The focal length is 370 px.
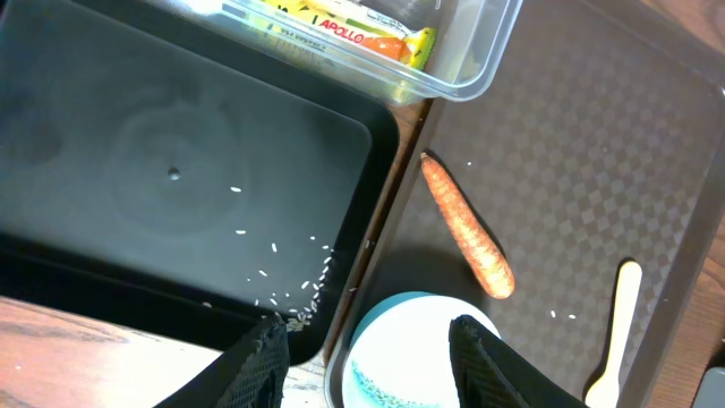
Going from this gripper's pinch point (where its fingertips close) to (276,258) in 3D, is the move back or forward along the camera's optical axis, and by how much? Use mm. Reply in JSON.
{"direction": "forward", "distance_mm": 178}

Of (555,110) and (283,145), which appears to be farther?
(555,110)

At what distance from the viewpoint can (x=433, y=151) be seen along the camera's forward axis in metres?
0.29

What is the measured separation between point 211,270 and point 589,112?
335 millimetres

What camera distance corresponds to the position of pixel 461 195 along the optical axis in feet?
0.98

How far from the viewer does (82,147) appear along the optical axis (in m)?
0.24

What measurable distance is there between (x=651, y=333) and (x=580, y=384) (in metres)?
0.09

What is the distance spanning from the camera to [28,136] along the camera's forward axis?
0.23 m

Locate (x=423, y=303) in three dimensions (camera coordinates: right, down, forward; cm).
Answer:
(4.2, 7.2, 26.9)

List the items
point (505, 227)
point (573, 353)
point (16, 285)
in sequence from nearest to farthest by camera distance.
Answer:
point (16, 285) → point (505, 227) → point (573, 353)

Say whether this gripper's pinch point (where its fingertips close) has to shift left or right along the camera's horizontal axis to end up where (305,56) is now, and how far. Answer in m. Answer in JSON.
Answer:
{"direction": "left", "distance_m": 0.035}

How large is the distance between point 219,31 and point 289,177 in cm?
10.4

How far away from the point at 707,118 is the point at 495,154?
22.3cm

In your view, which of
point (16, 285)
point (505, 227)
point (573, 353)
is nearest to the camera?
point (16, 285)

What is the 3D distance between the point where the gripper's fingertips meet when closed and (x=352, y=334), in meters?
0.20

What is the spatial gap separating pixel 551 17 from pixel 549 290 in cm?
23.2

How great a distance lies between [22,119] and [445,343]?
336 mm

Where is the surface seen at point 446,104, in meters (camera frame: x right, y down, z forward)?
(0.064, -0.079, 0.290)

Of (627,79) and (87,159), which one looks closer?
(87,159)

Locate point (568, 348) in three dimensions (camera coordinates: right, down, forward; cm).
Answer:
(18.4, 13.1, 33.1)

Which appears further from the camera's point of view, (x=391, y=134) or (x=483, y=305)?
(x=483, y=305)

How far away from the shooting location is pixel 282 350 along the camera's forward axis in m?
0.09

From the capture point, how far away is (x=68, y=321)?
25.2 centimetres

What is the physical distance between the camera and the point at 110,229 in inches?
9.80

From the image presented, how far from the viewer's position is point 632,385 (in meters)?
0.35

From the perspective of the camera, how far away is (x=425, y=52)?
10.34 inches

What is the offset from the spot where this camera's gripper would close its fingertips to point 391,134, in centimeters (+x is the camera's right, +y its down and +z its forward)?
(1.9, -8.2, 15.9)
